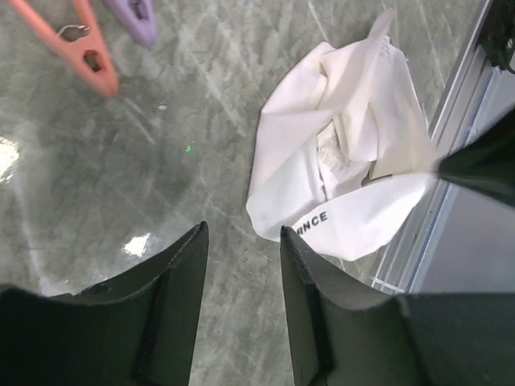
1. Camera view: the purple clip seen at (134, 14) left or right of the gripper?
left
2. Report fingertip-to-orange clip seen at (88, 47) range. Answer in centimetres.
12
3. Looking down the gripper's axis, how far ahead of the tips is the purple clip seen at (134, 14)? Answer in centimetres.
10
